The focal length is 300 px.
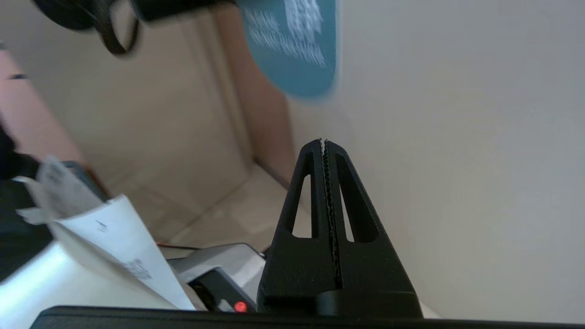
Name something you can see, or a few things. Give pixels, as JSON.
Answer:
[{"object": "sign", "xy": [297, 45]}]

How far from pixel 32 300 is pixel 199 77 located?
65.0 centimetres

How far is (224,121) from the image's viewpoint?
904 mm

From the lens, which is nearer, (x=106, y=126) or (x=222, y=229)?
(x=106, y=126)

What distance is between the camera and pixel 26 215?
0.679 ft

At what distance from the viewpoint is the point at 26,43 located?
0.486 m

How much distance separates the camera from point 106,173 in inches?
27.77

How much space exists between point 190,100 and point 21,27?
0.345 meters

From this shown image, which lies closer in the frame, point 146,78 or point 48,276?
point 48,276

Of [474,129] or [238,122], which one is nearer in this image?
[474,129]

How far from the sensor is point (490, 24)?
286 mm

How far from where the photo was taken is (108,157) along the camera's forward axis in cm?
68.8

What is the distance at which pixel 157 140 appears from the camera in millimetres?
762

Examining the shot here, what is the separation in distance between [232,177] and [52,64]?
0.633 meters

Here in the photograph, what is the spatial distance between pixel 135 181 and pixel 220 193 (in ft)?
1.087

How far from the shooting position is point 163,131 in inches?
30.00

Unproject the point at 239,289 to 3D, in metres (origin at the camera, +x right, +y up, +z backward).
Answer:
(-0.110, -0.264, -0.617)

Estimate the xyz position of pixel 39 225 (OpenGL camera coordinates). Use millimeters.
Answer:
(-173, -43, -203)
